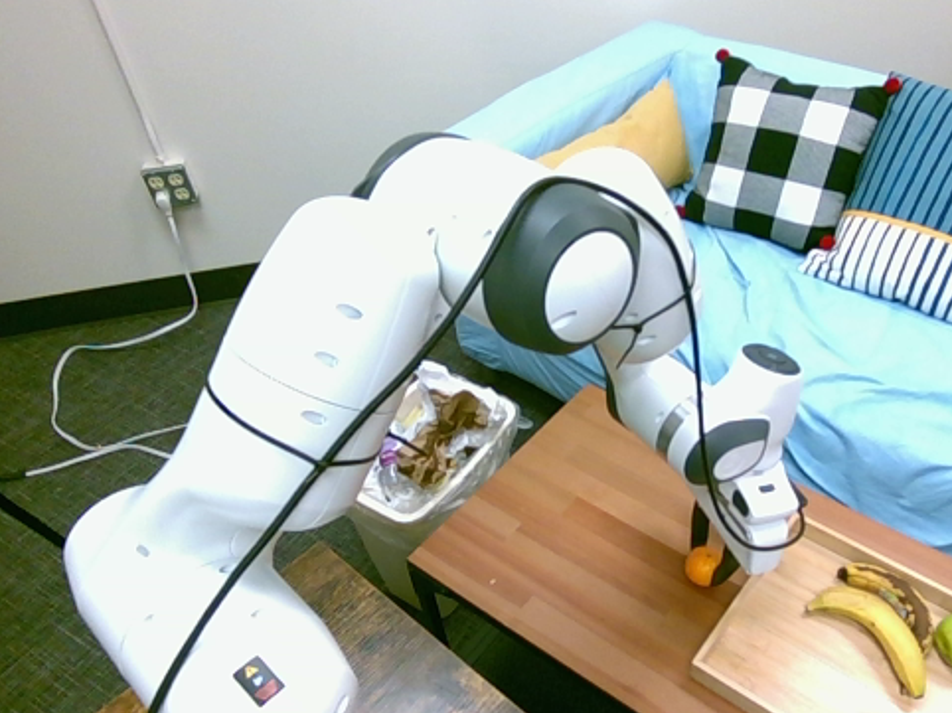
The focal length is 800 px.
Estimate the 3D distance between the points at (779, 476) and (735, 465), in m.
0.122
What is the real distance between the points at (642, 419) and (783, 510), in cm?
20.0
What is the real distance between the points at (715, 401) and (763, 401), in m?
0.052
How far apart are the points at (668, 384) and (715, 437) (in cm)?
8.8
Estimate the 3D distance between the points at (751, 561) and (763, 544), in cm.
3.3
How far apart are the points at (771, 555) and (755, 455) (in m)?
0.158
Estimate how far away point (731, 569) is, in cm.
104.3
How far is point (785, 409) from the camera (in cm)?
87.5
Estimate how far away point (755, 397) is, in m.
0.847
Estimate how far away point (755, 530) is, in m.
0.926
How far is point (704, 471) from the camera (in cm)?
83.6
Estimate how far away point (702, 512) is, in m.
1.069
